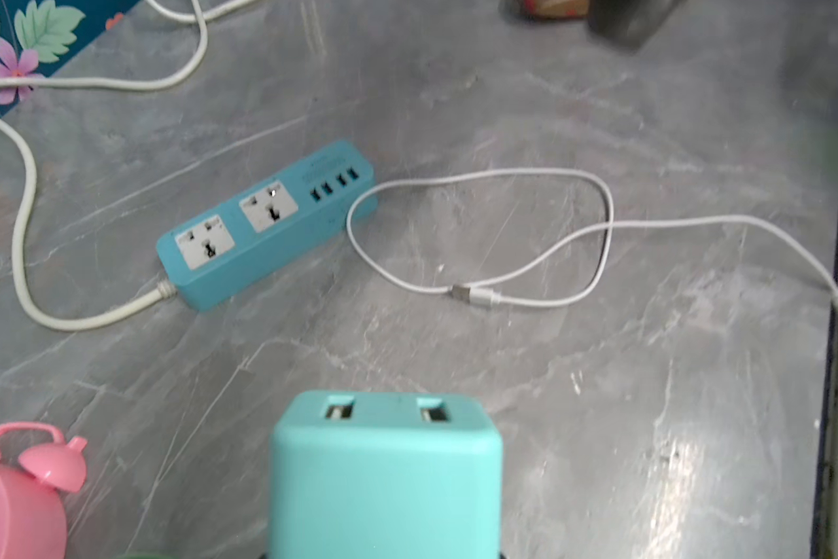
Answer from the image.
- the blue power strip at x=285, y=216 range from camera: 0.310 meters
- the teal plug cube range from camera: 0.071 meters
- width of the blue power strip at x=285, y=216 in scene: 0.059 meters
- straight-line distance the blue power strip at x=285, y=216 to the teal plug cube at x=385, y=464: 0.266 meters
